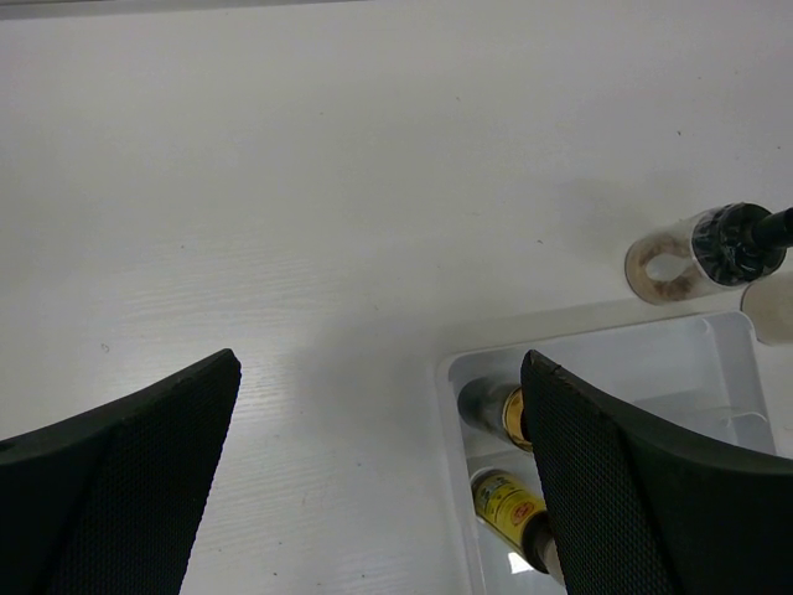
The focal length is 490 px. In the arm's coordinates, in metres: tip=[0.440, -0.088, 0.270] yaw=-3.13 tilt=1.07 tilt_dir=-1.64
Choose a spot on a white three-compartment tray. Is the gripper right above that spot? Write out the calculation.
White three-compartment tray: pixel (687, 371)
Where the gripper would land: (345, 377)
Offset right in the picture ≈ 0.306 m
Offset up in the picture ≈ 0.008 m
Picture right, in the arm's axes = (cos(yaw), sin(yaw)) = (cos(-3.13), sin(-3.13)) = (-1.000, -0.012)
Picture up, in the arm's axes = (-sin(yaw), cos(yaw)) = (0.012, -1.000)
Move = offset right · picture right + offset up · picture up = 0.306 · (-1.000, -0.012) + 0.008 · (0.012, -1.000) = (-0.306, -0.012) m
New position = tip + move = (0.440, -0.088) + (-0.306, -0.012) = (0.134, -0.100) m
Length of the move = √((-0.306)² + (-0.012)²) = 0.306 m
Lined up (within 0.02 m)? 0.306 ≥ 0.02, so no
